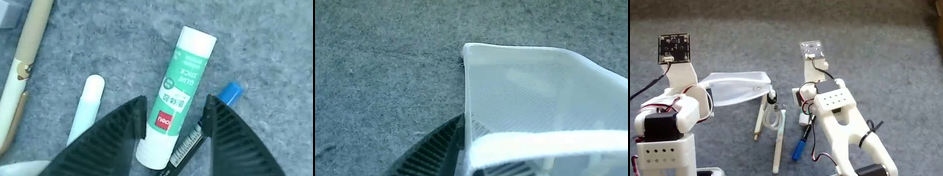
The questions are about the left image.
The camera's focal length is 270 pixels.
Question: What is the longest measurement of the glue stick near 180,83?
Answer: Around 8.1 cm long.

Question: teleop here, will the glue stick near 180,83 fit between the pads at 4 cm open?
Answer: yes

